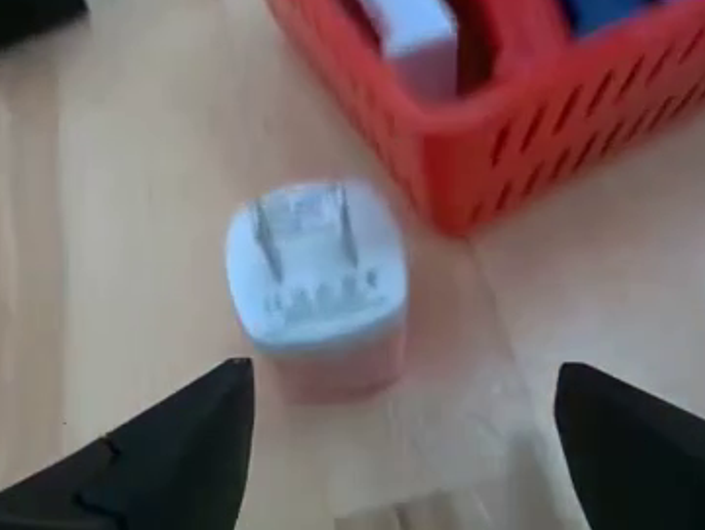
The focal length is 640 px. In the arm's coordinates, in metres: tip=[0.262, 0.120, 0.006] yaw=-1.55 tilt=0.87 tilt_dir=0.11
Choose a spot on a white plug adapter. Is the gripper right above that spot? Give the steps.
White plug adapter: pixel (317, 284)
Going straight down, the gripper lands at: (411, 422)
Error right in the picture ≈ -0.014 m
Error up in the picture ≈ 0.013 m
Picture right, in the arm's axes = (cos(yaw), sin(yaw)) = (cos(-1.55), sin(-1.55)) = (0.021, -1.000)
Picture up, in the arm's axes = (-sin(yaw), cos(yaw)) = (1.000, 0.021)
Move = error right * picture right + error up * picture up = -0.014 * (0.021, -1.000) + 0.013 * (1.000, 0.021) = (0.013, 0.014) m
New position = tip + move = (0.262, 0.120) + (0.013, 0.014) = (0.275, 0.134) m
Length of the move = sqrt(0.013^2 + 0.014^2) = 0.019 m
Lined up (within 0.02 m)? 0.019 < 0.02, so yes
